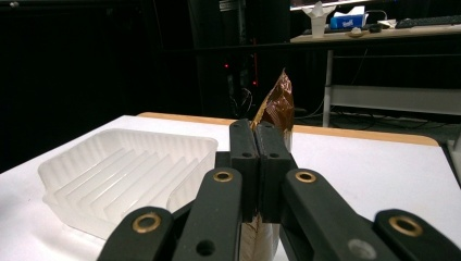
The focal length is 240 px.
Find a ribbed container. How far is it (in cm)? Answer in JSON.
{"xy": [129, 170], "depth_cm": 36.9}
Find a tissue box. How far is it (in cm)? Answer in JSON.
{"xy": [348, 21], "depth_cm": 122.7}
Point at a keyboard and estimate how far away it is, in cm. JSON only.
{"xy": [418, 21], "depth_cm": 110.8}
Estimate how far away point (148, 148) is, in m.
0.386
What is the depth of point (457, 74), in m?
1.312
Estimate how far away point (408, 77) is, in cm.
143.5
